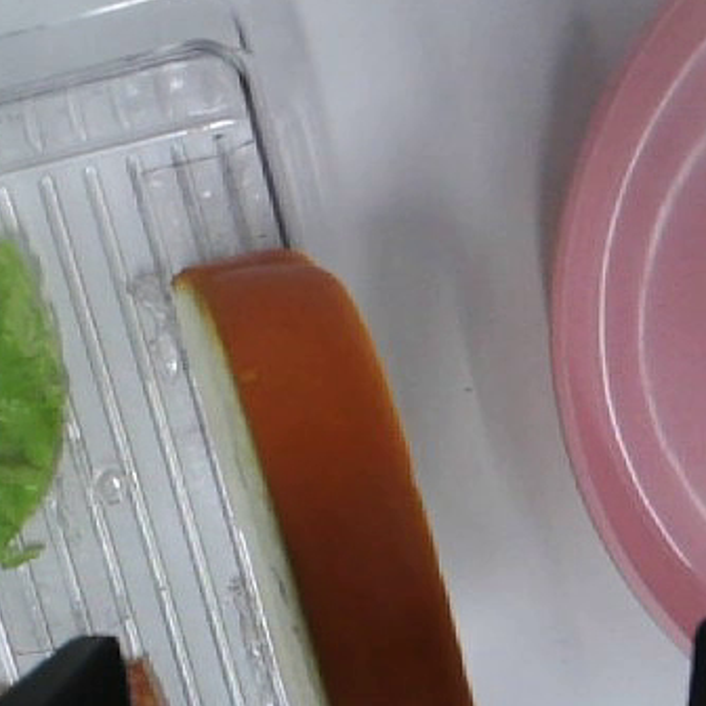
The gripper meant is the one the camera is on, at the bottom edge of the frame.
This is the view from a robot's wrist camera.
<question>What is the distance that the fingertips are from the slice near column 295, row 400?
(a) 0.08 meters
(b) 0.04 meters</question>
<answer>b</answer>
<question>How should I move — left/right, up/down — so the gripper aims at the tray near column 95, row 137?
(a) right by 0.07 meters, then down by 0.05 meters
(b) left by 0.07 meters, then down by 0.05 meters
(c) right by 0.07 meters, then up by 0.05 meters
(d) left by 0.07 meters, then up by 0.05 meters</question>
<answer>d</answer>
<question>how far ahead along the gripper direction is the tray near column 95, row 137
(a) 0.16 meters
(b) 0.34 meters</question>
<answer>a</answer>
